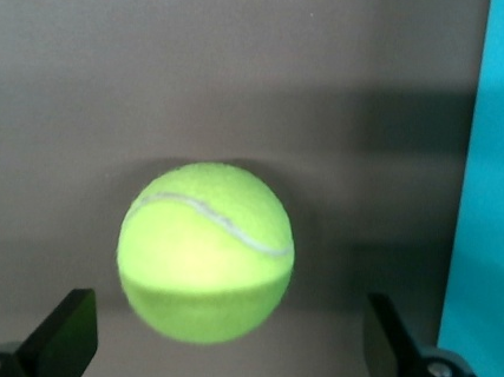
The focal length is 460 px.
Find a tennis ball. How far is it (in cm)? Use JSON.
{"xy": [207, 249], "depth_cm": 14.6}
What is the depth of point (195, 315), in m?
0.149
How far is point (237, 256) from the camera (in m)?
0.148
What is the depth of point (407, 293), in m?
0.220
